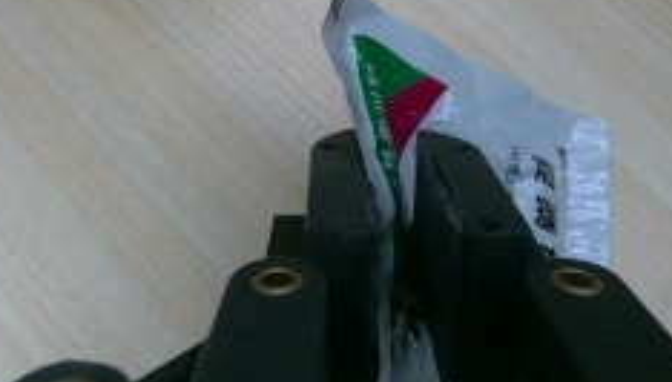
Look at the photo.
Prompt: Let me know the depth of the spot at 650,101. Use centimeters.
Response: ~14.9 cm

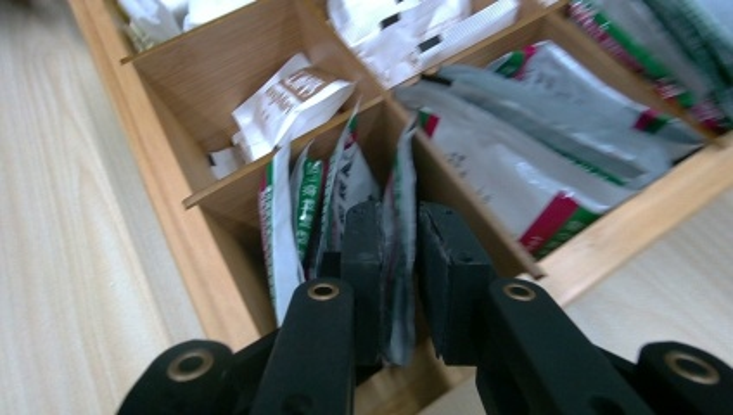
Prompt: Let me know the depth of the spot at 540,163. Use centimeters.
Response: ~11.2 cm

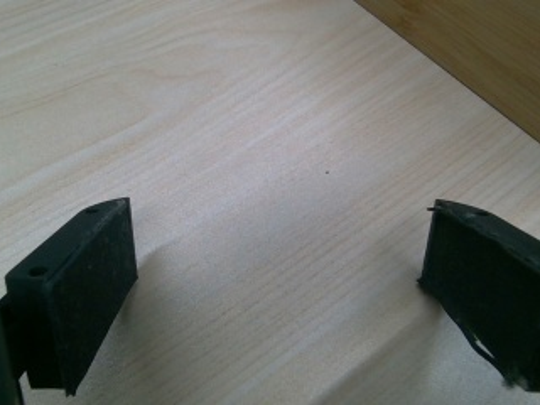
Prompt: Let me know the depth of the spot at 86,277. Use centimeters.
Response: ~6.9 cm

